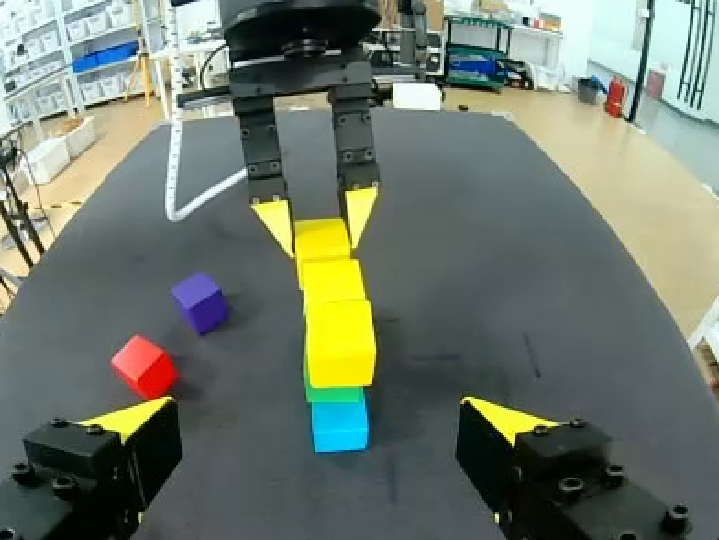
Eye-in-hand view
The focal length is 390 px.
1. With x increasing rightward in the image, would sorting the list [the red cube located at (143, 364), the centred yellow cube located at (340, 340)] by ascending x leave it unchanged?
Yes
2. Pushing the centred yellow cube located at (340, 340) in a straight line until it touches the red cube located at (143, 364): which way does the centred yellow cube located at (340, 340) travel in the camera's view, right or left?
Left
